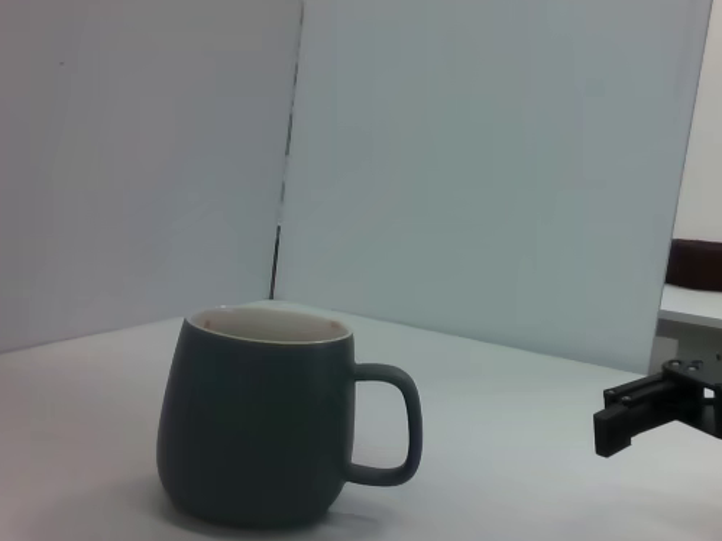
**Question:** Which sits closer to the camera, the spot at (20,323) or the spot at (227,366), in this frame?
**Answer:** spot at (227,366)

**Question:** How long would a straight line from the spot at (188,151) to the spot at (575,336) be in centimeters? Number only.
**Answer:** 39

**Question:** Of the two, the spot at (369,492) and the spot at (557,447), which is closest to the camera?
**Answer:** spot at (369,492)

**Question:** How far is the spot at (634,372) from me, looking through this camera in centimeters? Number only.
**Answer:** 79

